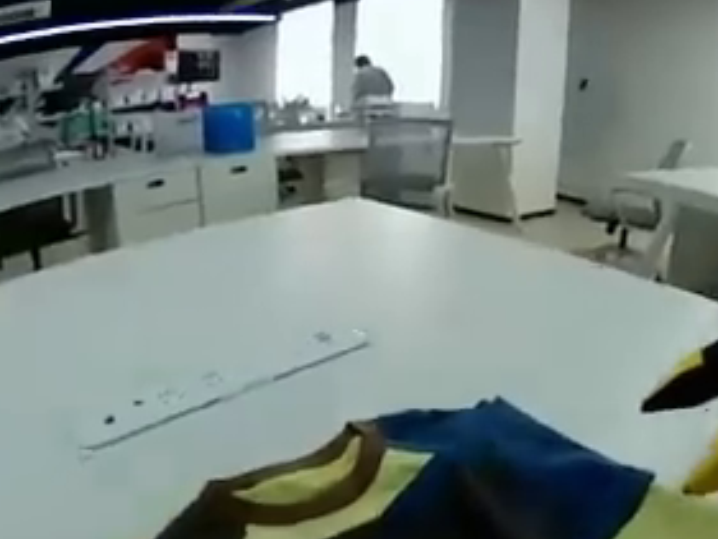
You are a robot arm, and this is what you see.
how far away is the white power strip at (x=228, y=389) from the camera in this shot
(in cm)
Looks like 45.9cm.
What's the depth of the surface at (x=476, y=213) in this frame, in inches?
Roughly 181.9in from the viewpoint.
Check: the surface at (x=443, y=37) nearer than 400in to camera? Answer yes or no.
yes
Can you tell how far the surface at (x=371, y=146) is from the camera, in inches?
It's roughly 114.1in from the lens.
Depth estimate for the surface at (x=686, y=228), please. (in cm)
250.9cm, roughly.
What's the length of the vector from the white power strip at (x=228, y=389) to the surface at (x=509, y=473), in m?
Best guess: 0.254m.
